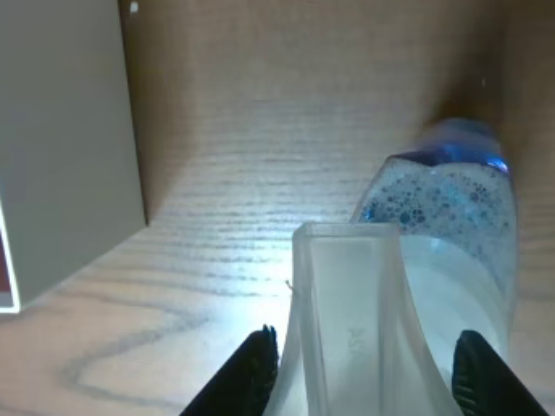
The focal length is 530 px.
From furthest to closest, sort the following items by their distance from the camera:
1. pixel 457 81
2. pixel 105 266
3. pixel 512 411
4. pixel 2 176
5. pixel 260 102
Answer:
1. pixel 105 266
2. pixel 260 102
3. pixel 457 81
4. pixel 2 176
5. pixel 512 411

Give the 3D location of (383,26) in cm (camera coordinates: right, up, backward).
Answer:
(4.8, 8.3, -23.1)

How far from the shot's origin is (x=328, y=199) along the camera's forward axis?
26.4 cm

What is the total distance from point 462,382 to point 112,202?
0.713ft

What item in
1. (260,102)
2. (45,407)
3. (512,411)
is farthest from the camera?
(45,407)

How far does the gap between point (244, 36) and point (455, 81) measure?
102mm

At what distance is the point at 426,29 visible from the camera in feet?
0.742

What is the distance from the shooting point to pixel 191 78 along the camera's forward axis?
266 millimetres

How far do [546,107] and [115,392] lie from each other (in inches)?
11.54

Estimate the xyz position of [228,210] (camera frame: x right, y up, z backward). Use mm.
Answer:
(-24, -1, -282)

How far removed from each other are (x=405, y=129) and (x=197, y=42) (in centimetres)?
10.9

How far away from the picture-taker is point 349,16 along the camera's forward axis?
23.5 centimetres

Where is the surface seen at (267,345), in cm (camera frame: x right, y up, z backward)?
(-0.1, -2.3, -9.0)

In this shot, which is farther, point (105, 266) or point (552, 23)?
point (105, 266)

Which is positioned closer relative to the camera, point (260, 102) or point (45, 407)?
point (260, 102)

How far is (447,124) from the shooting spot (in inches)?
8.74

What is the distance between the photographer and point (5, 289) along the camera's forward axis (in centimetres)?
22.5

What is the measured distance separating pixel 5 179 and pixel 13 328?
17.7cm

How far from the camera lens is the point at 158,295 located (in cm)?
31.1

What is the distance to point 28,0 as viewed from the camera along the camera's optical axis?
0.683ft

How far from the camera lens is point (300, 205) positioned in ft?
0.884

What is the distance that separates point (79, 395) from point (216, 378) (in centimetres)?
30.5

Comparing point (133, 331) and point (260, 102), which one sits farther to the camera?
point (133, 331)
